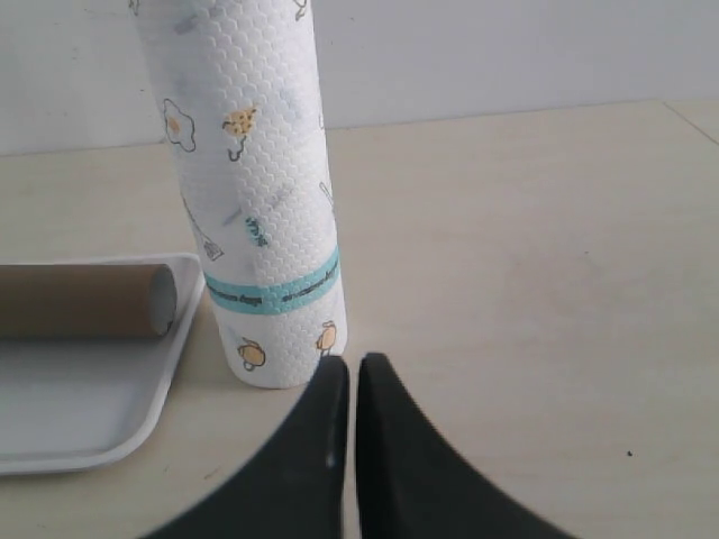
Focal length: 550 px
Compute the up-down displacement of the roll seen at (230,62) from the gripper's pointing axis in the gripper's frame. up: 63 mm
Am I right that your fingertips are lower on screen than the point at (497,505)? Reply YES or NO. NO
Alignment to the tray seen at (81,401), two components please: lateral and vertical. left: 172 mm, down: 143 mm
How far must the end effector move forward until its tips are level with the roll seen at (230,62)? roughly 148 mm
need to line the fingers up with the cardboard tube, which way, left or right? left
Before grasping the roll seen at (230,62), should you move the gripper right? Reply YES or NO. NO
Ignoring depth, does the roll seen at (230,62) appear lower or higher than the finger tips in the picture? higher
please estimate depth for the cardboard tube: roughly 371 mm
